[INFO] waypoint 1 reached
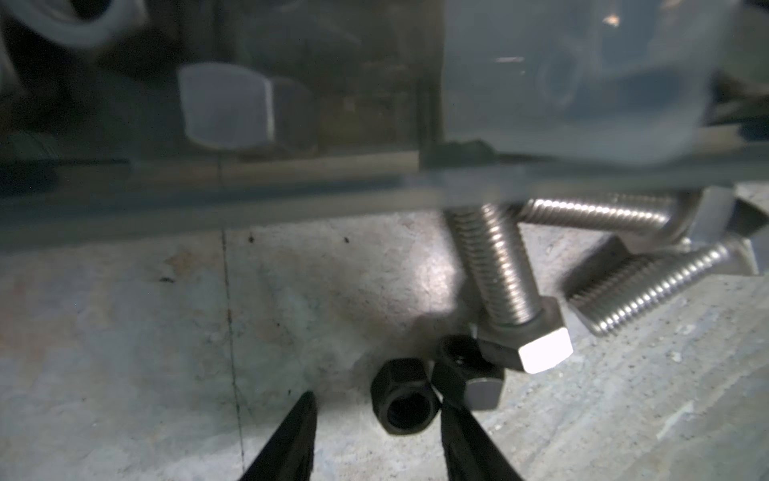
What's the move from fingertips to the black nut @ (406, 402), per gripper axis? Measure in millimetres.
10 mm to the right; 3 mm up; 2 mm back
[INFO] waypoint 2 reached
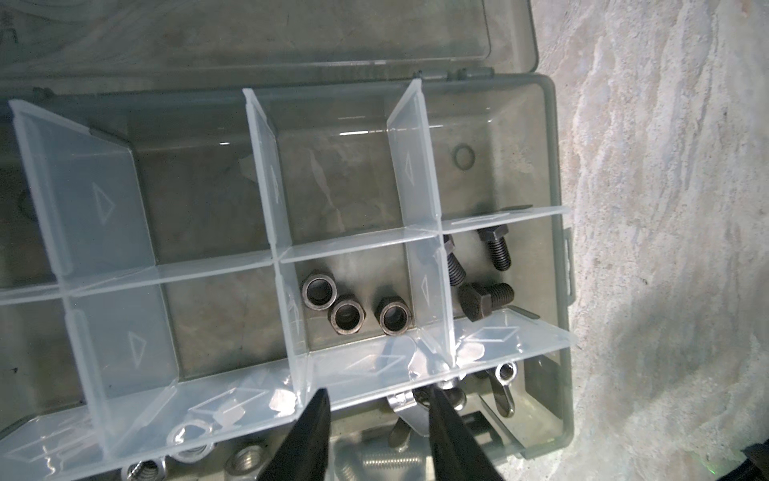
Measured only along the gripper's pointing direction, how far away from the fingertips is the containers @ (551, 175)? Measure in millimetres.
~83 mm
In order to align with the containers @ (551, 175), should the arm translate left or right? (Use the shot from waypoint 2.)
right
